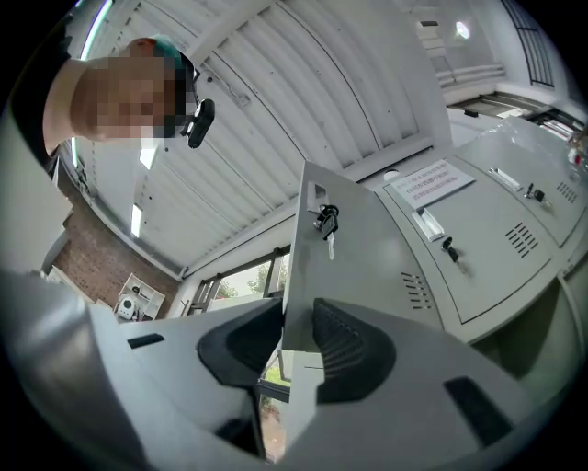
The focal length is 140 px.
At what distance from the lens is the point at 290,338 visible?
0.092 meters

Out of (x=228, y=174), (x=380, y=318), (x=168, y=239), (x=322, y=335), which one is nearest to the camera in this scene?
(x=380, y=318)

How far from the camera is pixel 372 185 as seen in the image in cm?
115.8

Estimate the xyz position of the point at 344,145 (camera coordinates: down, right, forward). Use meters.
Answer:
(-0.869, 0.467, 1.222)

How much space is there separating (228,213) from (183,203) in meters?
0.793

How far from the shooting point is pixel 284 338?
90 millimetres

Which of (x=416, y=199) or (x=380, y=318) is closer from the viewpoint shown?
(x=380, y=318)

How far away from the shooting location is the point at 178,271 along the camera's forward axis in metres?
3.181

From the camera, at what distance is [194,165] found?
1389mm

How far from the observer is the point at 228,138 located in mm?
1212

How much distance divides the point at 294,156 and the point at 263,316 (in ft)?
5.011

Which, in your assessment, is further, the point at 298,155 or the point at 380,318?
the point at 298,155

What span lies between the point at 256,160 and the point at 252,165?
0.080 metres

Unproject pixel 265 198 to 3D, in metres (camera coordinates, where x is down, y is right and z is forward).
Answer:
(-0.443, -0.426, 1.729)

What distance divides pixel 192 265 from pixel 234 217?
246.5 centimetres

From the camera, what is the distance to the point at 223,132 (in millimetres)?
1167

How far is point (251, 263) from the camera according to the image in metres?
2.222
